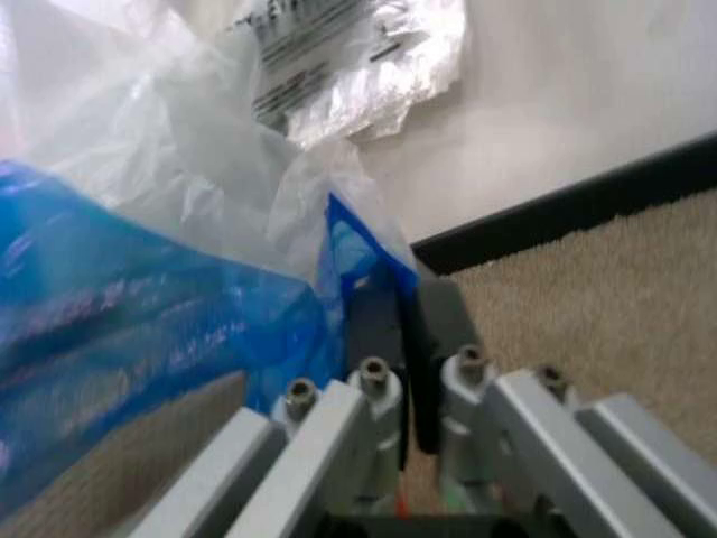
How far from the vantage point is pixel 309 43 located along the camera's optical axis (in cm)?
39.7

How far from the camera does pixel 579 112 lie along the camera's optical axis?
397 millimetres

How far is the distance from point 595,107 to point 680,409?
0.799 feet

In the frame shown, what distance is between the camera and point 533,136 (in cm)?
41.6

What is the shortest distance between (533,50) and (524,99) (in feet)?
0.12

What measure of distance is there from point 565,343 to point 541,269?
93 mm

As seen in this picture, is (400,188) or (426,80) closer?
(426,80)

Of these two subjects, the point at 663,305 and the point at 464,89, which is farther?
the point at 464,89

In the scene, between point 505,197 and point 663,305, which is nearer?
point 663,305

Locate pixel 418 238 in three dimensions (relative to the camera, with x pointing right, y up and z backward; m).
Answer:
(0.087, 0.035, -0.501)

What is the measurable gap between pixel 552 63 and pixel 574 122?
0.184ft

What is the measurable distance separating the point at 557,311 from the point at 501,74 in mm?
203

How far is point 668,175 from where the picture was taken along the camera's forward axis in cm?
39.7

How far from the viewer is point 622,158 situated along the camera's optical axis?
1.321 ft

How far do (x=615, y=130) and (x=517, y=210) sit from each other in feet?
0.39

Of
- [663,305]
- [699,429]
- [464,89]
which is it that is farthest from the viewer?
[464,89]

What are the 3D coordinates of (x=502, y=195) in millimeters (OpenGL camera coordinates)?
(183, 71, -450)

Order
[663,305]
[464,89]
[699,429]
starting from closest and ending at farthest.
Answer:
[699,429] < [663,305] < [464,89]

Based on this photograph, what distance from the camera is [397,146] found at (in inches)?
18.05

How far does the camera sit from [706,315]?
1.023 ft

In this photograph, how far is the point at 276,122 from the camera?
16.82 inches

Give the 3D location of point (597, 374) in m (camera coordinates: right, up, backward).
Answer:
(0.217, -0.069, -0.322)

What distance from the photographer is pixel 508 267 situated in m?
0.45
